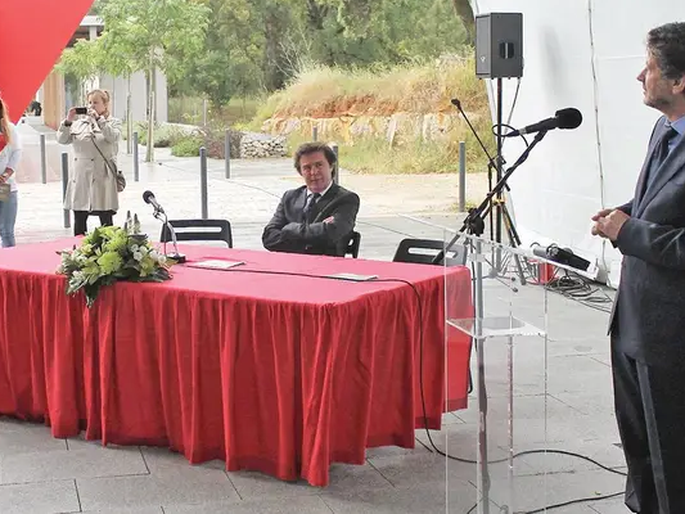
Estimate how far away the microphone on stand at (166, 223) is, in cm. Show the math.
Edges: (149, 190), (177, 263)
Real size ~ 34.2 cm
Size in the image = sqrt((177 - 149)**2 + (263 - 190)**2) = 78 px
Focal length ~ 1050 px
Depth = focal length * real size / size in the image = 1050 * 34.2 / 78 = 460.4 cm
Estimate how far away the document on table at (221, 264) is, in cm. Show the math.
Edges: (193, 262), (241, 266)
Real size ~ 22.0 cm
Size in the image = sqrt((241 - 193)**2 + (266 - 262)**2) = 48 px
Depth = focal length * real size / size in the image = 1050 * 22.0 / 48 = 481.2 cm
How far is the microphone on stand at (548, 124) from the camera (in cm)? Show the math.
Edges: (504, 134), (580, 124)
Real size ~ 31.0 cm
Size in the image = sqrt((580 - 504)**2 + (134 - 124)**2) = 77 px
Depth = focal length * real size / size in the image = 1050 * 31.0 / 77 = 422.7 cm
